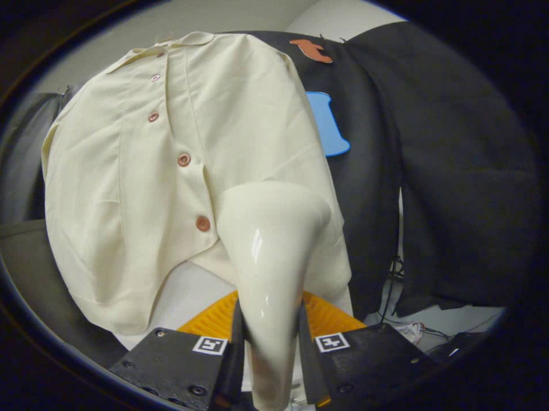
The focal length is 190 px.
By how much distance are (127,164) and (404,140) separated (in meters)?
0.92

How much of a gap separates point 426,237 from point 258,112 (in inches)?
36.25

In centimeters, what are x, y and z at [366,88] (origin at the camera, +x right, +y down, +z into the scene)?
(42.9, -63.4, 62.4)

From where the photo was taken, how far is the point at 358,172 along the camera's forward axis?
0.58 meters

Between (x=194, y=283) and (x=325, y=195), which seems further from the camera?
(x=325, y=195)

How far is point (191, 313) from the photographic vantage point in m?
0.14

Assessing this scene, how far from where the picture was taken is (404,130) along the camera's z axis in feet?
2.03

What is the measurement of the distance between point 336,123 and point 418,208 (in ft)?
1.85

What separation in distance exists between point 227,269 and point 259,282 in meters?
0.07

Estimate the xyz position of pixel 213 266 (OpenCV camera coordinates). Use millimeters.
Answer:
(-57, 64, 159)

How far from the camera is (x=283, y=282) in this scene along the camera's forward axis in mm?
107

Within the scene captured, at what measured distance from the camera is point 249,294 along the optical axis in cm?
10.5

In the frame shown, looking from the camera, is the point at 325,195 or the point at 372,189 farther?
the point at 372,189

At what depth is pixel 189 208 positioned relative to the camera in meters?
0.16

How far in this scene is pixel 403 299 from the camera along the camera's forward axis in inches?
32.59

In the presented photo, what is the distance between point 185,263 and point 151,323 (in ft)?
0.33

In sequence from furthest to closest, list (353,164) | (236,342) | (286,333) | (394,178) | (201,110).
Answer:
(394,178) → (353,164) → (201,110) → (286,333) → (236,342)

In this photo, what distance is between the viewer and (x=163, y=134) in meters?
0.16

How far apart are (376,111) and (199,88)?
753 mm

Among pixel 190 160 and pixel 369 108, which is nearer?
pixel 190 160

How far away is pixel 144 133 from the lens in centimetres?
15.4

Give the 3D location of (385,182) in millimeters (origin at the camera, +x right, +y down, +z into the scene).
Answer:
(426, -107, 630)

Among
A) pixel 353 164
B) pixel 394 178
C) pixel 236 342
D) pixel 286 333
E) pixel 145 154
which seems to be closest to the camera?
pixel 236 342
